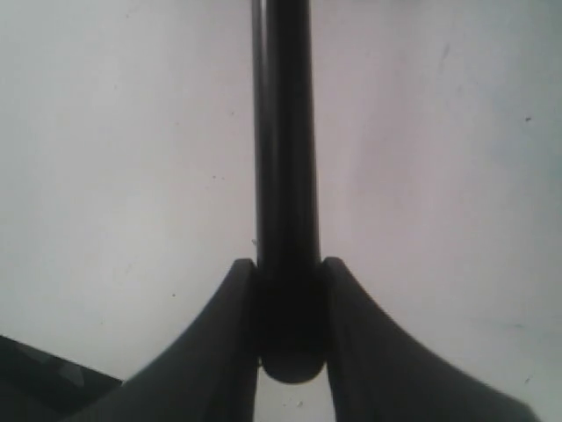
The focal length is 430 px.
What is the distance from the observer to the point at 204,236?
0.174m

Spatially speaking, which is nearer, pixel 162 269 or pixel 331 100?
pixel 331 100

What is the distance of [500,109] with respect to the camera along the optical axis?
141 millimetres

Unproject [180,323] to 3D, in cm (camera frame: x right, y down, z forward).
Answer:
(-4.3, 5.6, 18.6)

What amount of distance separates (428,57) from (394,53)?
1.1cm

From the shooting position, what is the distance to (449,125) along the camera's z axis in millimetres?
145

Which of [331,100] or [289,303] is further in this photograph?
[331,100]

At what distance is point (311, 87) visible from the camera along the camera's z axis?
0.112m

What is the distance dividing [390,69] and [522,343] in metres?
0.108

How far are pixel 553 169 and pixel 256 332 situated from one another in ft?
0.356

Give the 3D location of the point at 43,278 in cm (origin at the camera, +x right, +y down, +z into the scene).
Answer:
(-10.6, 3.8, 19.7)

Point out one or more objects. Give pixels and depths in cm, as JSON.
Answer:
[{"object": "knife", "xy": [284, 133], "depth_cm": 10.8}]

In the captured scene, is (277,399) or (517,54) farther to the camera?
(277,399)

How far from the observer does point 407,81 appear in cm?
14.5

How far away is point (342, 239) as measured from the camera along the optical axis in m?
0.162

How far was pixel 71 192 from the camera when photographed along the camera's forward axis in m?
0.183

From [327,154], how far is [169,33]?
72 millimetres

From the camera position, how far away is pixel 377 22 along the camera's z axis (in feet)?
0.468
